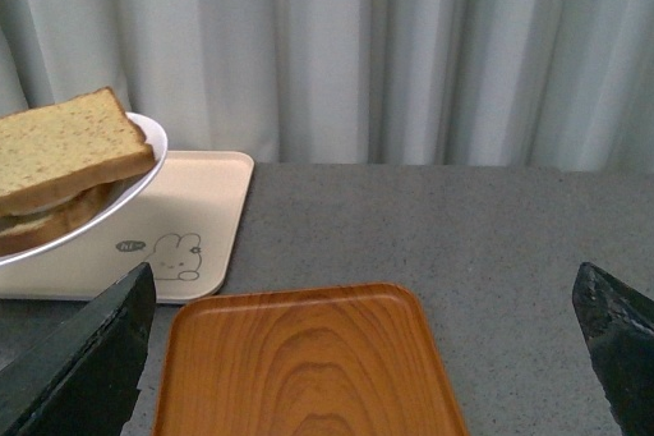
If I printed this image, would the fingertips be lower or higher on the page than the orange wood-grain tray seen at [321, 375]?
higher
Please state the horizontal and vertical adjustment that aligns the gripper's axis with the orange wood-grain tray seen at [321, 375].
0.1 inches left, 10.9 inches down
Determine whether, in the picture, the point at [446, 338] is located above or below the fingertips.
below
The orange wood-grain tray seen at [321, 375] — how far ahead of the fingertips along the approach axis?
7.3 inches
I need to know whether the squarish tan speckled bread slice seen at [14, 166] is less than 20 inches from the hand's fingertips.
yep
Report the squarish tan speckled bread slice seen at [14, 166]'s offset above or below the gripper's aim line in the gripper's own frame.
4.4 inches down
